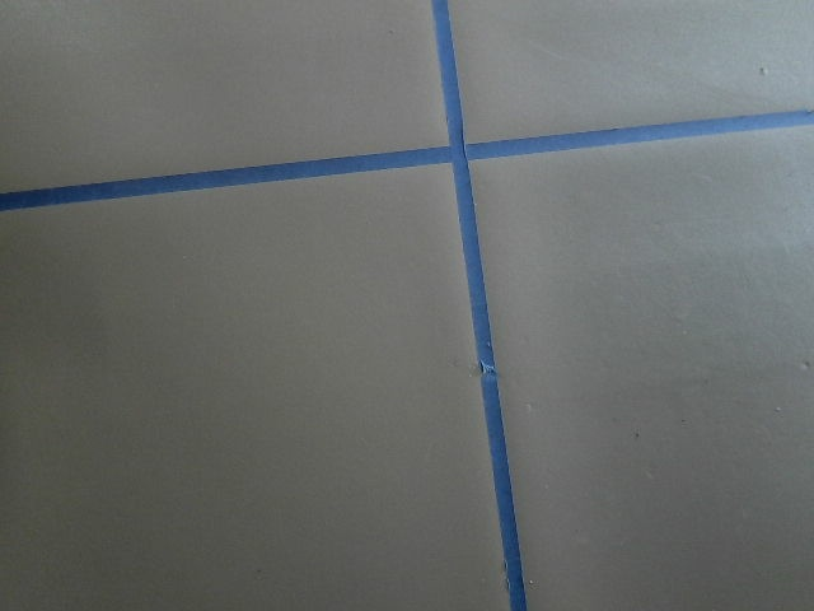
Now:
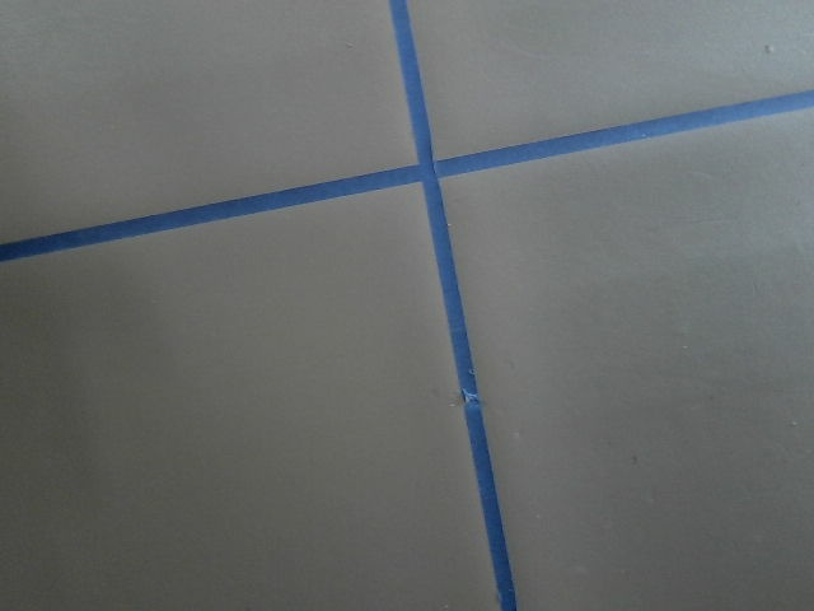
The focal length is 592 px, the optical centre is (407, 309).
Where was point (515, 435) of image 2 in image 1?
[528, 408]
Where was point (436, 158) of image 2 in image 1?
[467, 141]
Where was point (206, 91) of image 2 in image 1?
[252, 59]
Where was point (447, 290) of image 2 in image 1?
[470, 266]
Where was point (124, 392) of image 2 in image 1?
[145, 346]
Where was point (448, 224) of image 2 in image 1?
[474, 204]
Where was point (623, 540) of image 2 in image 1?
[624, 513]
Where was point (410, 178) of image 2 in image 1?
[441, 158]
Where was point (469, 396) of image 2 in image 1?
[487, 368]
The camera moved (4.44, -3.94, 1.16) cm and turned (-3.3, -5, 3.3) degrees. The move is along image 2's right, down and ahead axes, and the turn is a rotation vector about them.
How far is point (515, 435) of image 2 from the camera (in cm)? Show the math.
Match in image 1: (528, 408)
Lens distortion: small
Without the rotation = (528, 408) rotated by (3.3, 5, -3.3) degrees = (586, 366)
Shift in x = 586 − 515 = 71 px
Pixels from centre = 586 − 407 = 179 px
Depth = (focal length × move right − pixels from centre × move ahead) / shift = (592 × 4.44 − 179 × 1.16) / 71 = (2628.48 − 207.64) / 71 = 2420.84 / 71 = 34.1 cm
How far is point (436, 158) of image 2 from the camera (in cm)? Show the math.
Match in image 1: (467, 141)
Lens distortion: small
Without the rotation = (467, 141) rotated by (3.3, 5, -3.3) degrees = (510, 96)
Shift in x = 510 − 436 = 74 px
Pixels from centre = 510 − 407 = 103 px
Depth = (focal length × move right − pixels from centre × move ahead) / shift = (592 × 4.44 − 103 × 1.16) / 74 = (2628.48 − 119.48) / 74 = 2509 / 74 = 33.9 cm
